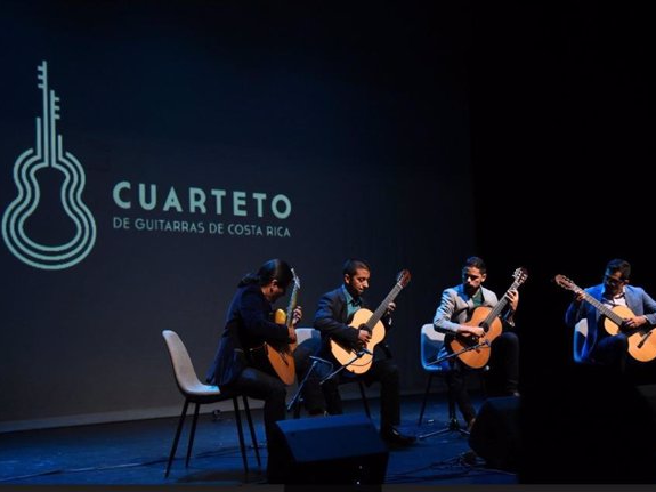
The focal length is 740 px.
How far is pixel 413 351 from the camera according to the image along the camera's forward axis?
26.8 ft

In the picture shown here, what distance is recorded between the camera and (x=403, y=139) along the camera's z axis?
27.3 feet

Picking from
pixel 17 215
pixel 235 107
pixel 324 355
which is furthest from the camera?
pixel 235 107

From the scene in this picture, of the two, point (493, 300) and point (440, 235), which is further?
point (440, 235)

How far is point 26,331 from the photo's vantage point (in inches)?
245

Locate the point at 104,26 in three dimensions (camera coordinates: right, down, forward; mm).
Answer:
(-2054, -2012, 6772)

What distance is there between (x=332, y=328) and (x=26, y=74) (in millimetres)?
3600

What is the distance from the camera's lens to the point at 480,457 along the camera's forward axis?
3983mm

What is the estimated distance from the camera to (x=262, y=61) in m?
7.55

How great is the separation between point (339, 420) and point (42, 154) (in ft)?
14.3

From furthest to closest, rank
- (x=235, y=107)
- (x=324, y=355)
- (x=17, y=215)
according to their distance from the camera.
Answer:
(x=235, y=107)
(x=17, y=215)
(x=324, y=355)

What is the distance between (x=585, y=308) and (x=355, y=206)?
9.75ft

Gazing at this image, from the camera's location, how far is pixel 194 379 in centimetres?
436

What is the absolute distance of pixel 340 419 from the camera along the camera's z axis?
323 centimetres

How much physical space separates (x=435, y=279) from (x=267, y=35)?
3.23m

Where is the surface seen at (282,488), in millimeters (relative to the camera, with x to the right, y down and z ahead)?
(-208, 1102, 3352)

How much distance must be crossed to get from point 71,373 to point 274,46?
3.79 metres

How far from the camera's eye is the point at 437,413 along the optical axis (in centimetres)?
640

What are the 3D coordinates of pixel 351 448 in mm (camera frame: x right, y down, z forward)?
(101, 852, 3101)

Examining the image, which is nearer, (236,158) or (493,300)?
(493,300)

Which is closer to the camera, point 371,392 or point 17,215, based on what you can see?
point 17,215

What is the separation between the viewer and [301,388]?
15.0 feet

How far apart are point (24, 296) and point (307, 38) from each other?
152 inches
